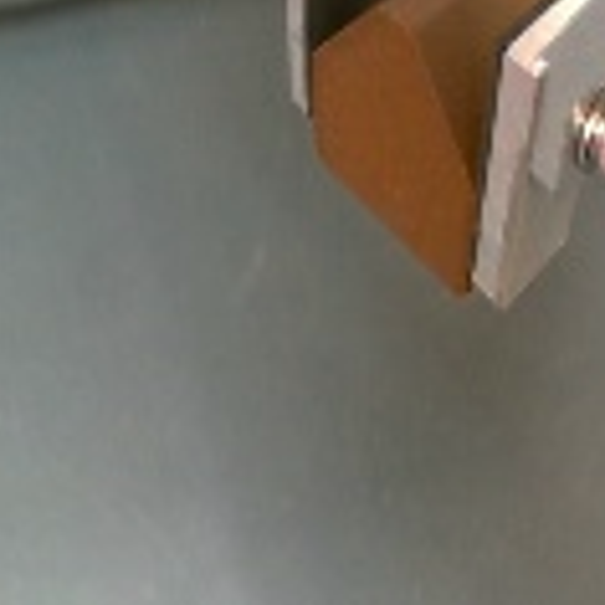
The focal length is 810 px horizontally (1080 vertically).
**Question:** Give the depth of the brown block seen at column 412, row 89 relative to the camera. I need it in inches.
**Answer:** 5.1

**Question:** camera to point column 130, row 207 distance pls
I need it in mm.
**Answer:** 228

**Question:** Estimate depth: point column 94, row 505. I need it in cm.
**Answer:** 18.8

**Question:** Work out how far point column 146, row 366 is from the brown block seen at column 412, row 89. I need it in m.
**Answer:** 0.101

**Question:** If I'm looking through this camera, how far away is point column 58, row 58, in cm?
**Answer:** 25.7

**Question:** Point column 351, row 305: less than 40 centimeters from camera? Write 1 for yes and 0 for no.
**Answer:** 1

